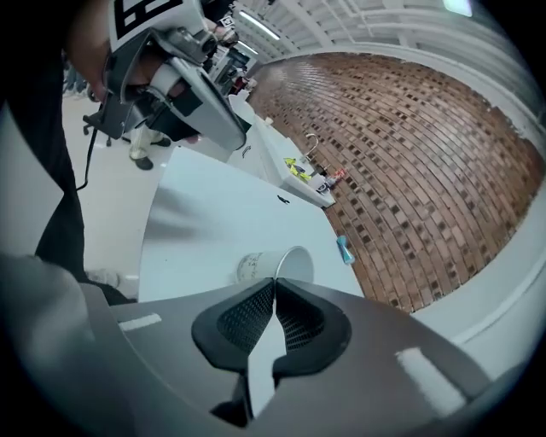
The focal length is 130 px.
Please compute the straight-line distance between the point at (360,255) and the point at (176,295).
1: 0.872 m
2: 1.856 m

1

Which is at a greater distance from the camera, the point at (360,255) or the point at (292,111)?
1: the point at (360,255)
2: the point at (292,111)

2

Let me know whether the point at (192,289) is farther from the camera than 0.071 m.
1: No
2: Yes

2

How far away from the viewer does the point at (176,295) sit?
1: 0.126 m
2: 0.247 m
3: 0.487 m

1

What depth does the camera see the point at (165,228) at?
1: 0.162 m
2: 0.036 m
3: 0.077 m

1

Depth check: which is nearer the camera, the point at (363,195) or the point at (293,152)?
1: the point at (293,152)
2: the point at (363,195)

2

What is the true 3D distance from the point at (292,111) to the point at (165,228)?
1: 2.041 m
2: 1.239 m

1

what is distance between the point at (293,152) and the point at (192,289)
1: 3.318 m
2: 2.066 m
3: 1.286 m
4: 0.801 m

3

